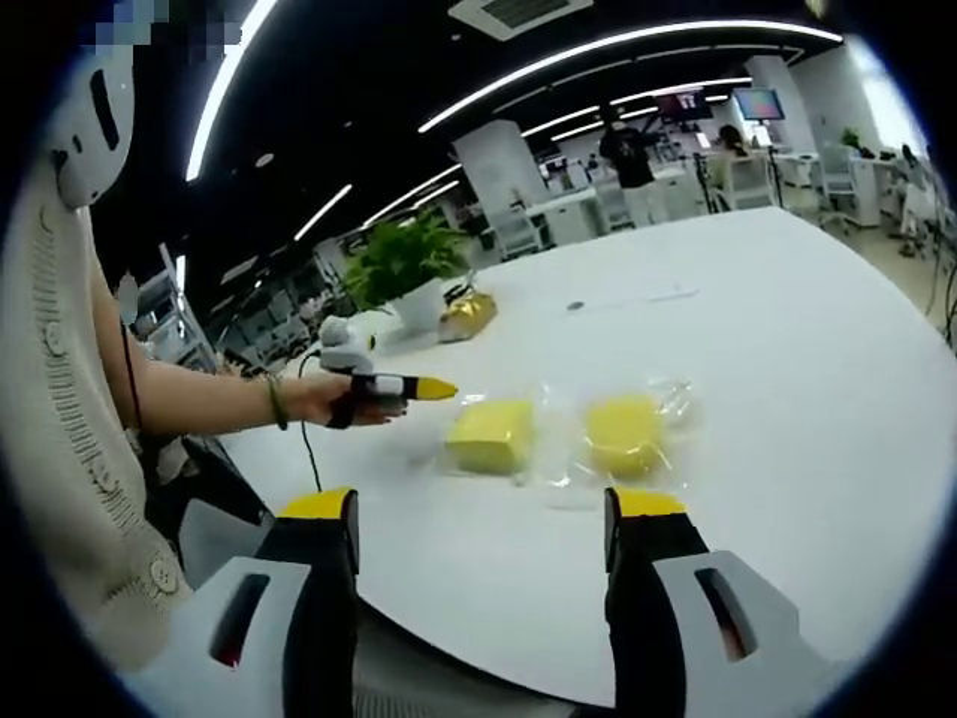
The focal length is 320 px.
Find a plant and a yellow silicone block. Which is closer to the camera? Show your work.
Plant: pixel (404, 258), depth: about 78.8 cm
Yellow silicone block: pixel (489, 440), depth: about 32.3 cm
Comparison: 32.3 < 78.8
Closer: yellow silicone block
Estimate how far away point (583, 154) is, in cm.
453.7
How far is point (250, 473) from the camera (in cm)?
59.2
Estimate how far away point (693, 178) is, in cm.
220.8
